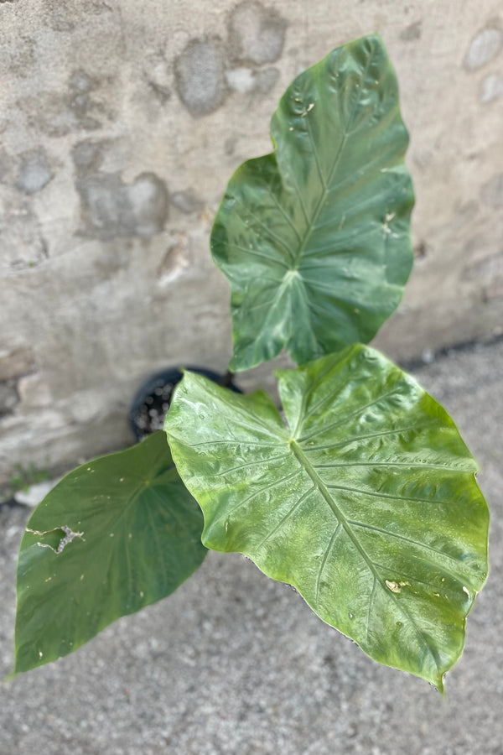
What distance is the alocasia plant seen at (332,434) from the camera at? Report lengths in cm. around 100.9 cm
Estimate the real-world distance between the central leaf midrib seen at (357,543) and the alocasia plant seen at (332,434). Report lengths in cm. around 13.5 cm
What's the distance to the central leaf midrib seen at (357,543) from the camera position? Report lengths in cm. around 93.0 cm
